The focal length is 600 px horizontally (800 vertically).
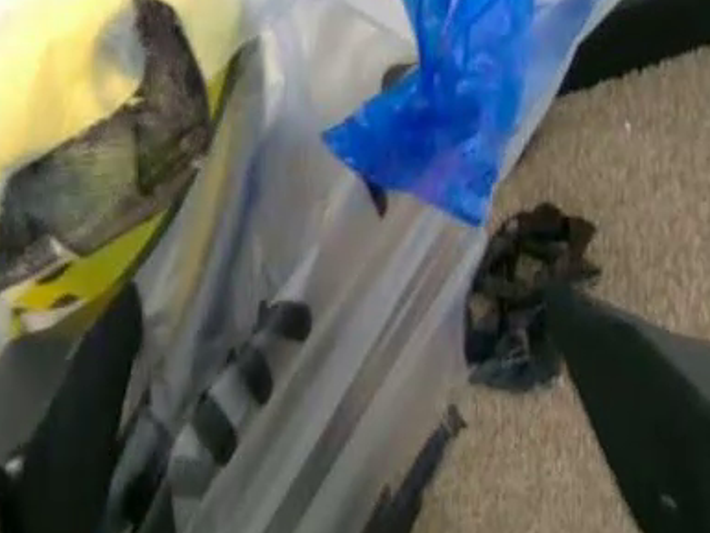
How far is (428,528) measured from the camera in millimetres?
361

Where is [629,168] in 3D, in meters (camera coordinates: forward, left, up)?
(0.429, -0.180, 0.048)

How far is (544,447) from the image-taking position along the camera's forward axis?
0.362 meters

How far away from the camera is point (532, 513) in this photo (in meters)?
0.348

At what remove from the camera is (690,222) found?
1.307ft

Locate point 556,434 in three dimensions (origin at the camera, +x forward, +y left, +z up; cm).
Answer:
(36.3, -11.5, -7.4)

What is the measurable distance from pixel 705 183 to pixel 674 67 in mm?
80

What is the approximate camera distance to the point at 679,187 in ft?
1.351

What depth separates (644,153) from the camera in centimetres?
43.0

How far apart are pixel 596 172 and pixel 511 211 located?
0.058 meters

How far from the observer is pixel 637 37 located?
1.468ft

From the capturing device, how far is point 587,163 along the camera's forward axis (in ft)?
1.446

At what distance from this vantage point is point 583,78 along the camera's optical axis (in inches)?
18.20

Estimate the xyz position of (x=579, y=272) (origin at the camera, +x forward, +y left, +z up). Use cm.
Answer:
(39.9, -13.9, -0.3)
